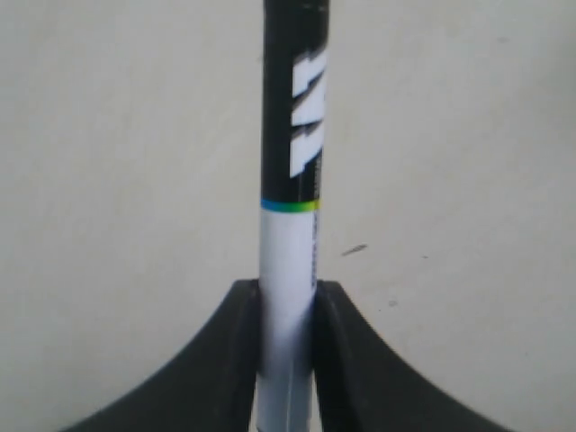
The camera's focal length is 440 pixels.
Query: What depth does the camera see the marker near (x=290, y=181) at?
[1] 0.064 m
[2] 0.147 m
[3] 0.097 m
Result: 3
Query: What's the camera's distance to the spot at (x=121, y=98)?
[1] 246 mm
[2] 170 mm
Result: 1
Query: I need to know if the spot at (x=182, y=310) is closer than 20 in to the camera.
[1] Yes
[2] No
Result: 1
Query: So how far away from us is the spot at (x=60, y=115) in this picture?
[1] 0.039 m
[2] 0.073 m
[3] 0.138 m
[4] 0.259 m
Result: 4
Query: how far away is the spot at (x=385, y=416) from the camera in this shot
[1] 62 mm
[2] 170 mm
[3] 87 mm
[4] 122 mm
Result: 1
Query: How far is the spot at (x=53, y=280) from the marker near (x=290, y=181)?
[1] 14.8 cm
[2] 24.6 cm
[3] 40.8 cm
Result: 2
